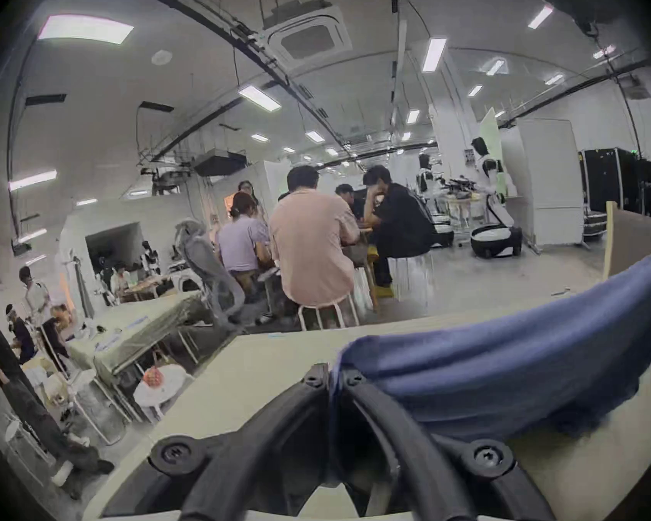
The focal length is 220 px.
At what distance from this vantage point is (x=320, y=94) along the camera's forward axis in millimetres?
5797

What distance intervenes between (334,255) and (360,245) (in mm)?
571

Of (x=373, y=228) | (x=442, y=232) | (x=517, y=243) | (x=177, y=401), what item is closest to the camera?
(x=177, y=401)

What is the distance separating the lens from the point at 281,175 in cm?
688.0

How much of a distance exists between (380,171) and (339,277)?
3.249 feet

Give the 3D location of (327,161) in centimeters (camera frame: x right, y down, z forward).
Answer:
(6.6, -366.6, 761.7)

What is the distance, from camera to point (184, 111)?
447.6 cm

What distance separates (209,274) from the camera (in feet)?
4.37

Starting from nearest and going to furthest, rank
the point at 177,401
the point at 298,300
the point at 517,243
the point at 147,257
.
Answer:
the point at 177,401 → the point at 298,300 → the point at 517,243 → the point at 147,257

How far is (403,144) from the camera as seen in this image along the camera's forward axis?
6.76 meters

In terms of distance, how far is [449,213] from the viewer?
347.2cm

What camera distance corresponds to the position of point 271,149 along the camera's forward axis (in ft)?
23.54

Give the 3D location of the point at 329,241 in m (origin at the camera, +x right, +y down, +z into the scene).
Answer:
(0.019, -0.099, 1.144)

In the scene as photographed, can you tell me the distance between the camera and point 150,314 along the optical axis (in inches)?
54.63

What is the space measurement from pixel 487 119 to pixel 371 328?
3793 mm

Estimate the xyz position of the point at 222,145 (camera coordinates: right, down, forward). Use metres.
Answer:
(-3.582, -4.040, 6.456)

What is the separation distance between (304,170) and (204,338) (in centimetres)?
188.2

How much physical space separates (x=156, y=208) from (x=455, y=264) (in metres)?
7.61

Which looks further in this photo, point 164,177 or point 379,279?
point 164,177

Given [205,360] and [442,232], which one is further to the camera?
[442,232]

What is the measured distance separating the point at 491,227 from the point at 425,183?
1.23m

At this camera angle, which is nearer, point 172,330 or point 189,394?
point 189,394

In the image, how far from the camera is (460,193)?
3.03 metres
